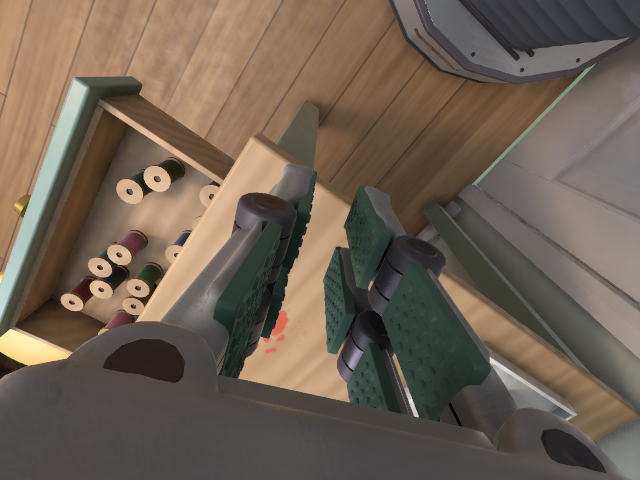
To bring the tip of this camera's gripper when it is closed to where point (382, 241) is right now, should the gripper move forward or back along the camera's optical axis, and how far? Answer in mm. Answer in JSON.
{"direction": "back", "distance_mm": 33}

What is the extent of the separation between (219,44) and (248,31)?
0.286 feet

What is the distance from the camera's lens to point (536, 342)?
0.371 meters

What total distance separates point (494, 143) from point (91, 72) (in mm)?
1194

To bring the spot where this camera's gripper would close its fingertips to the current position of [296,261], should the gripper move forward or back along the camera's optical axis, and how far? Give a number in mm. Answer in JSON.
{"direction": "forward", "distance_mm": 195}

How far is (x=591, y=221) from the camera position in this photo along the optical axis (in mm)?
649

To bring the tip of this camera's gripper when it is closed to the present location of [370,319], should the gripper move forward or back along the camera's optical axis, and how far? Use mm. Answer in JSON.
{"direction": "back", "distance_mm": 23}

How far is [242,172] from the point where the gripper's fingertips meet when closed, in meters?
0.180

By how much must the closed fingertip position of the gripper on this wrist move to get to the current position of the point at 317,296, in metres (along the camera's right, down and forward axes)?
(-0.003, 0.056, 0.214)

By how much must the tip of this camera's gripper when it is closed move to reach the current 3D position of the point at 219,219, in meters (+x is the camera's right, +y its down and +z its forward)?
(-0.094, -0.023, 0.175)

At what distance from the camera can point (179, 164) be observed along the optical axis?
40.1cm

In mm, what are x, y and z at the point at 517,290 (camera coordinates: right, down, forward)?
(421, 108, 696)

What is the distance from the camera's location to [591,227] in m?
0.642

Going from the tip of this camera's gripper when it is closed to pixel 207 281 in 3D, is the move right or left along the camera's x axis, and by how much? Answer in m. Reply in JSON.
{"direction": "left", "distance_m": 0.021}

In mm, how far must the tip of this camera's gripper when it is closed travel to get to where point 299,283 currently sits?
212

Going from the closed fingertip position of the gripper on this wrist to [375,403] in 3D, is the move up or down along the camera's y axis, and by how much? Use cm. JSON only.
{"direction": "down", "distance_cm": 3.9}

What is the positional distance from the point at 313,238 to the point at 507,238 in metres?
0.660

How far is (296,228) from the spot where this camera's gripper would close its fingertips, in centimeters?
3.7

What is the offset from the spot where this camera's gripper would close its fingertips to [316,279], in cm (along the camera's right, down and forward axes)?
(-0.4, 3.7, 20.5)

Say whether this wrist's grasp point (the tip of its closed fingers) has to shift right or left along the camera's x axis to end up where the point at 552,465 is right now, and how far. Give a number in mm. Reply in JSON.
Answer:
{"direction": "right", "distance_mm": 29}
